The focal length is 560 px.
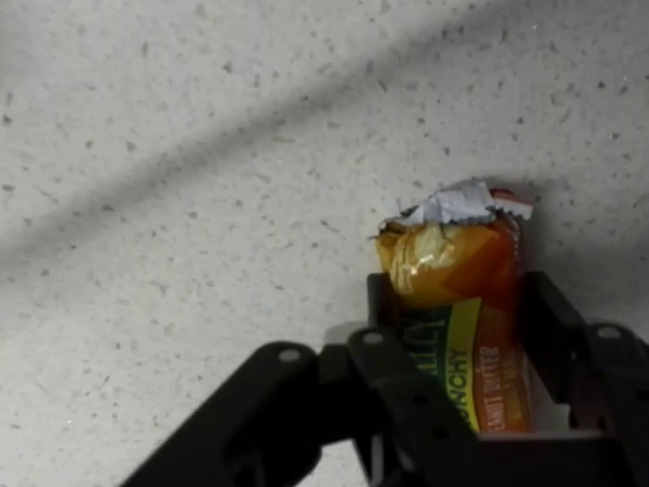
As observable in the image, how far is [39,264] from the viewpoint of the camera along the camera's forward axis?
18.0 cm

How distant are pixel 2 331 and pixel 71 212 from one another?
52 millimetres

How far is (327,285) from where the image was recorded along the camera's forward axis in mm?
181

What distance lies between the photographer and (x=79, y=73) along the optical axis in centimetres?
15.5

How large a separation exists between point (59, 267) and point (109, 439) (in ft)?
0.231

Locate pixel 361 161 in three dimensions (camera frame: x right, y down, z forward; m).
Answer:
(0.011, -0.024, 0.163)

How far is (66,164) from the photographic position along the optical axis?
0.544 ft

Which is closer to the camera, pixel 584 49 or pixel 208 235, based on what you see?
pixel 584 49

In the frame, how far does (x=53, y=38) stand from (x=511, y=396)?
0.157m

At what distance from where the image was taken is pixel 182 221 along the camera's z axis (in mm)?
172

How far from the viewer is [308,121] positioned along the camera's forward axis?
0.520 ft

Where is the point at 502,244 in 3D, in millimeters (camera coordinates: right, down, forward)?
(49, 0, 151)

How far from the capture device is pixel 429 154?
161 millimetres

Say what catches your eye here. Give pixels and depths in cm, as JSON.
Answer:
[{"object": "snack bar", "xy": [447, 266], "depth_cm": 15.3}]

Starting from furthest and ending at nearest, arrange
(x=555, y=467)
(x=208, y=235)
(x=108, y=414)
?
(x=108, y=414) → (x=208, y=235) → (x=555, y=467)

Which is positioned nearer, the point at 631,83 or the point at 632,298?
the point at 631,83

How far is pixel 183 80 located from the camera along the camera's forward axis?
0.507 feet
